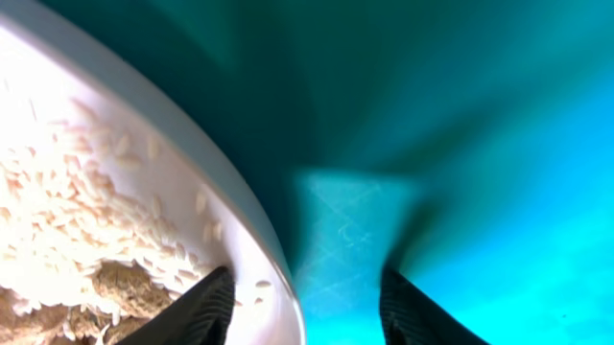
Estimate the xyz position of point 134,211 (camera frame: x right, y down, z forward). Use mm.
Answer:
(-41, 9, 74)

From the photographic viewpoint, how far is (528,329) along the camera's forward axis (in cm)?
11.2

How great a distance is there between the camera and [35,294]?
0.08 metres

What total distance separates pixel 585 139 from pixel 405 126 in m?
0.04

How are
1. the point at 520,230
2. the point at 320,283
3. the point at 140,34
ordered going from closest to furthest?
the point at 140,34, the point at 520,230, the point at 320,283

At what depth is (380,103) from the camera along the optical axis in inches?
2.58

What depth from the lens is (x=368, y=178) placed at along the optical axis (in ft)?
0.25

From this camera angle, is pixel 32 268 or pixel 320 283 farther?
pixel 320 283

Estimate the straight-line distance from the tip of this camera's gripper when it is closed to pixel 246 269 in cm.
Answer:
1.9

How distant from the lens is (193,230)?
8.0 centimetres

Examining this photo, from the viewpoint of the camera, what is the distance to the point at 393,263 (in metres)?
0.10

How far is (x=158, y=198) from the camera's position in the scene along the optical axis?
0.07 m

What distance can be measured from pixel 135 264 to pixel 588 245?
125 millimetres

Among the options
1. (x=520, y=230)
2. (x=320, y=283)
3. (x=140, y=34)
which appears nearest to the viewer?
(x=140, y=34)

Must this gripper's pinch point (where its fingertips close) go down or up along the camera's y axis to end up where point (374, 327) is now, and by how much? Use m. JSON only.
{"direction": "down", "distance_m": 0.026}

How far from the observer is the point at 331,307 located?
114mm

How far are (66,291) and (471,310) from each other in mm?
128

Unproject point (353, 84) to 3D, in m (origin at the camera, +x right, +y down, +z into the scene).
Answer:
(0.009, -0.018, 0.063)

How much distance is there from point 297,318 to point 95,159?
0.06 metres

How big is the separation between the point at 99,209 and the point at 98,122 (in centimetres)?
2.3

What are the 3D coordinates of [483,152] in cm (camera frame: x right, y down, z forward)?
(4.0, -0.5, 7.0)

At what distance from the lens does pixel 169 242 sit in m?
0.08

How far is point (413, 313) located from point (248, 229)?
0.133 ft

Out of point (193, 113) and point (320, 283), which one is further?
point (320, 283)

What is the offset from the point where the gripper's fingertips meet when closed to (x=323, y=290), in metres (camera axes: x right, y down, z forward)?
(0.007, 0.007, 0.013)

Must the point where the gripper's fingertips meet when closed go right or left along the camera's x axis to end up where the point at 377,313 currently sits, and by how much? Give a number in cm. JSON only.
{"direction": "right", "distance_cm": 2.7}

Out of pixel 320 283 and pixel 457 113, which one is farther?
pixel 320 283
